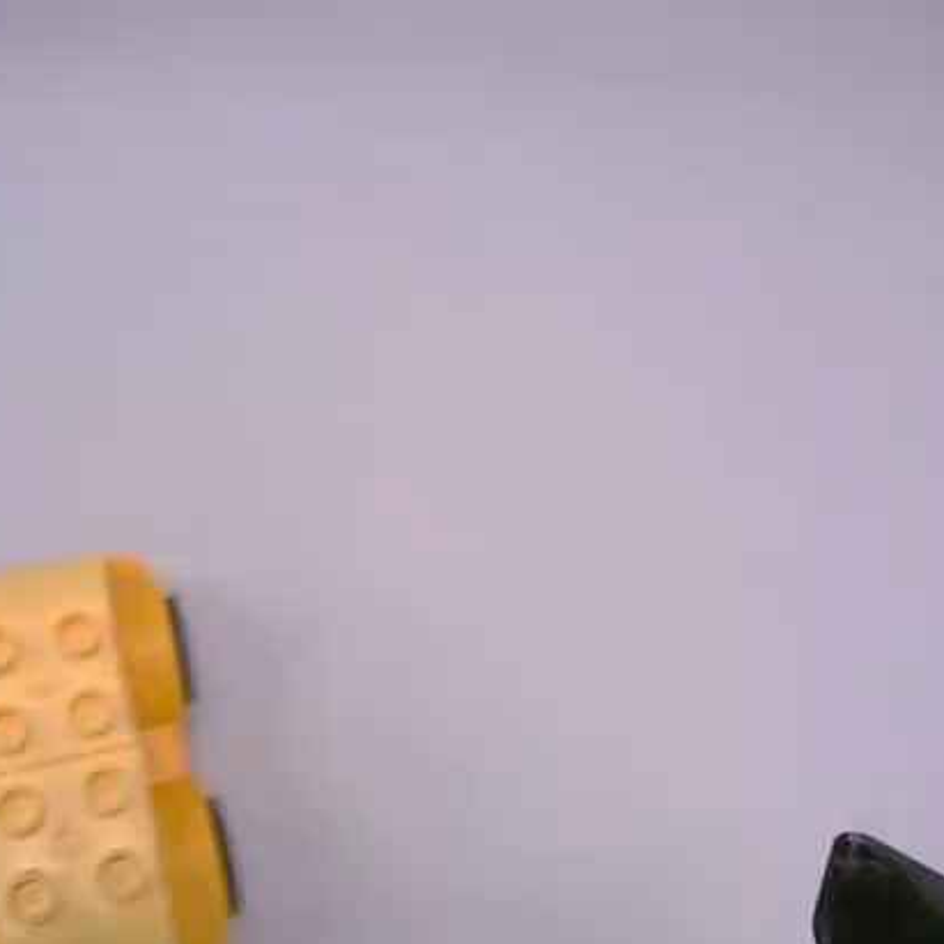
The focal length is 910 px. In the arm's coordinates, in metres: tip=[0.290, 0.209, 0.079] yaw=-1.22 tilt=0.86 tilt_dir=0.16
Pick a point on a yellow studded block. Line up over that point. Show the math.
Yellow studded block: pixel (40, 678)
Going straight down, the gripper lands at: (269, 914)
Gap right in the picture ≈ -0.051 m
Gap up in the picture ≈ 0.042 m
Picture right, in the arm's axes = (cos(yaw), sin(yaw)) = (cos(-1.22), sin(-1.22)) = (0.344, -0.939)
Picture up, in the arm's axes = (-sin(yaw), cos(yaw)) = (0.939, 0.344)
Move = gap right · picture right + gap up · picture up = -0.051 · (0.344, -0.939) + 0.042 · (0.939, 0.344) = (0.022, 0.062) m
Goal = tip + move = (0.290, 0.209) + (0.022, 0.062) = (0.312, 0.271) m
Distance to move = √(0.022² + 0.062²) = 0.066 m
Lined up to begin with (within 0.02 m)? 0.066 ≥ 0.02, so no
